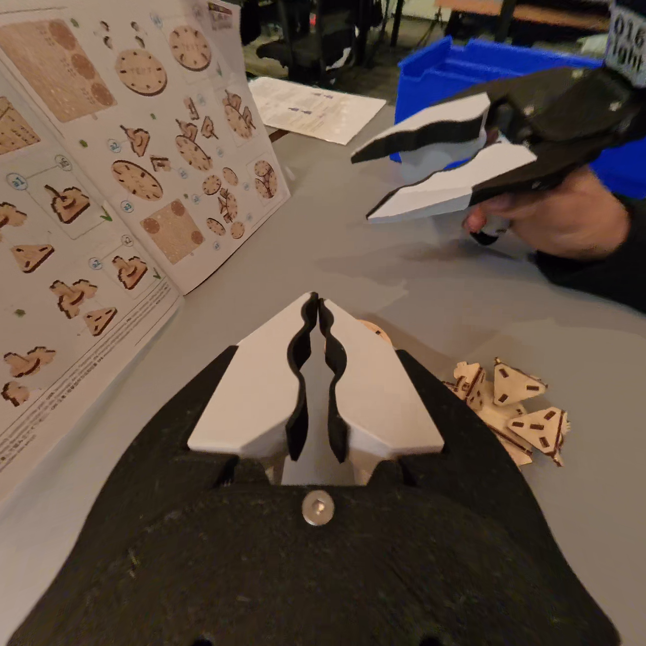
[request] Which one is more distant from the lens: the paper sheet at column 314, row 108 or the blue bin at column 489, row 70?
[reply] The paper sheet lies farther out.
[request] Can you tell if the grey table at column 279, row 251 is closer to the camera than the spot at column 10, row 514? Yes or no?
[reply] No.
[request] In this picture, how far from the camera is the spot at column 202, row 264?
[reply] The depth is 237 mm.
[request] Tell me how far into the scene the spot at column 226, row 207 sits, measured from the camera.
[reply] Roughly 252 mm from the viewpoint.
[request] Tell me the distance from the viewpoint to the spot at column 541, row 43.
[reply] The spot at column 541, row 43 sits about 1146 mm away.
